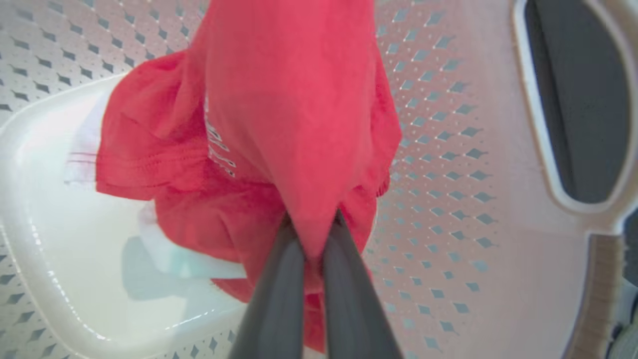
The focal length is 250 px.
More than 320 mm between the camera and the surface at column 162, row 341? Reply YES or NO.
NO.

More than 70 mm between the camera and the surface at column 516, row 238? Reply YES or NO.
YES.

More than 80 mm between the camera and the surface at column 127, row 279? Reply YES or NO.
YES.

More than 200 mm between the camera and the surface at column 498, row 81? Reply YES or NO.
NO.

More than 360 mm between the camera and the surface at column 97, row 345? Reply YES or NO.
NO.

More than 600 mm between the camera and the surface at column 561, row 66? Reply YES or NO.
NO.

